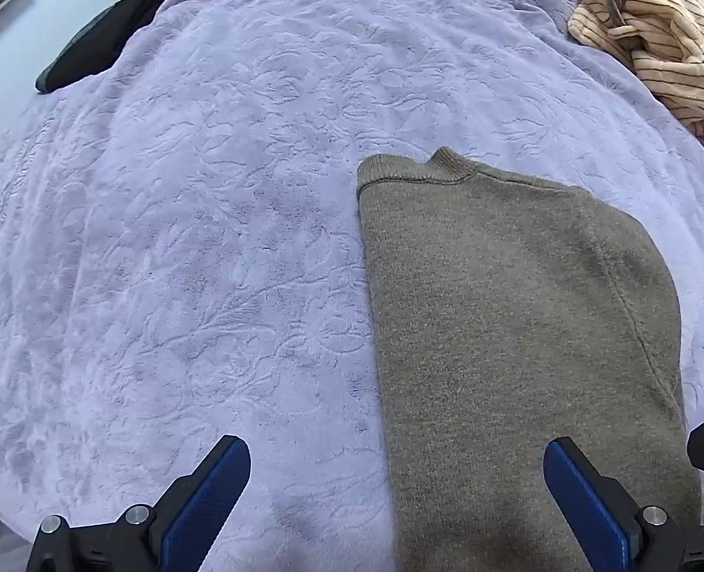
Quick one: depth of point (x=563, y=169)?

Approx. 261 millimeters.

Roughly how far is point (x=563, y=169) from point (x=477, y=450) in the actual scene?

Approx. 249 millimeters.

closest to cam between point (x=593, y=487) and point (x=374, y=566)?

Point (x=593, y=487).

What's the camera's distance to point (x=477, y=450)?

Approx. 145 millimeters.

